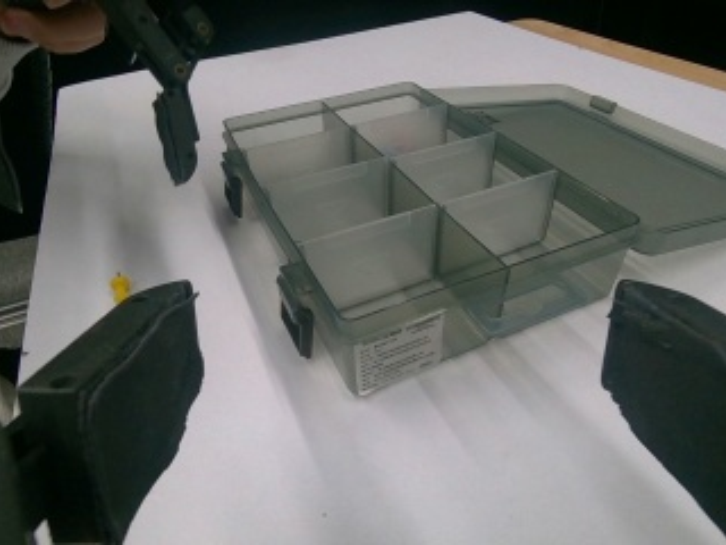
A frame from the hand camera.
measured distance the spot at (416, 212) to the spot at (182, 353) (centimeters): 13.6
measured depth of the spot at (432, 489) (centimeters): 15.8
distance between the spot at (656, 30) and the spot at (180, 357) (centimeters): 173.4
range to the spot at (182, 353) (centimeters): 8.5
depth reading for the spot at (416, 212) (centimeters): 20.4
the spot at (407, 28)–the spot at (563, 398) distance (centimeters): 52.5
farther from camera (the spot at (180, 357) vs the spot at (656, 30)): spot at (656, 30)
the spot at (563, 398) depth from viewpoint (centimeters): 18.1
